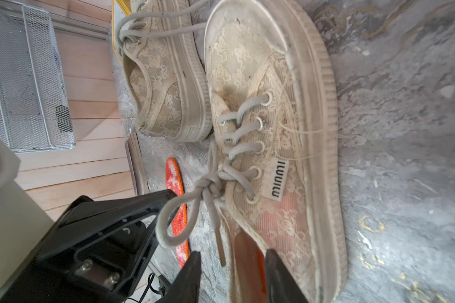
the shoe at pixel (163, 71) distance from fingertips:
197 mm
